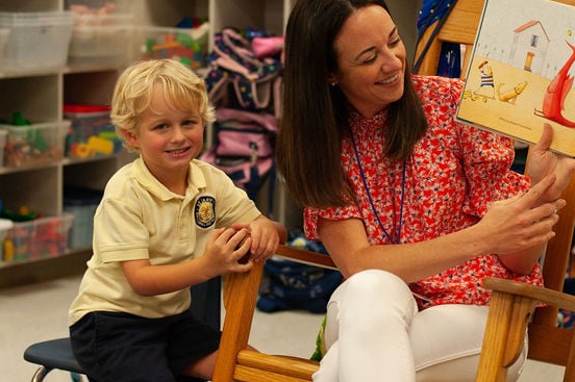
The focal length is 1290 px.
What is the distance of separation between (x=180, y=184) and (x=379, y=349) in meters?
0.60

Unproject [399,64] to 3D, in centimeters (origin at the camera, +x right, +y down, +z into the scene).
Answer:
(21, -24, 240)

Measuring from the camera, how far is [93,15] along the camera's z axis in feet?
15.4

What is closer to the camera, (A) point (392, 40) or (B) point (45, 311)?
(A) point (392, 40)

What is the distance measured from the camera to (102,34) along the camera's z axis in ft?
15.5

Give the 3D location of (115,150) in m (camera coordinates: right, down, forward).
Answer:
(-0.66, -0.15, 4.91)

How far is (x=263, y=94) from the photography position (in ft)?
14.6

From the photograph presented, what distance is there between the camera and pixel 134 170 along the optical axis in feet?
8.30

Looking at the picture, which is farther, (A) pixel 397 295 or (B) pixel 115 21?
(B) pixel 115 21

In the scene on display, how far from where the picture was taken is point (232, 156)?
4570 millimetres

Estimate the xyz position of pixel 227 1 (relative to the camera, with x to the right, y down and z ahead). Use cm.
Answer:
(-22, -70, 472)

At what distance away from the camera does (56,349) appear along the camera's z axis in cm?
254

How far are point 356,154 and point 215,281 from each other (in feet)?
1.52

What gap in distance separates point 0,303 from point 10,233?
0.82 feet

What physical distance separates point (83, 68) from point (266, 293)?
107cm

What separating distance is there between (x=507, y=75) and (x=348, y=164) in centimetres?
35

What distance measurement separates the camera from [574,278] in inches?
160

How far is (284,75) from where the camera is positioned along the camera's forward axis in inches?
97.5

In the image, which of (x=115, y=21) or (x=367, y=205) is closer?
(x=367, y=205)

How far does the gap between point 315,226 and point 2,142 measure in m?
2.16

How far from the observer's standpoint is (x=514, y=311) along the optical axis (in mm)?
2181
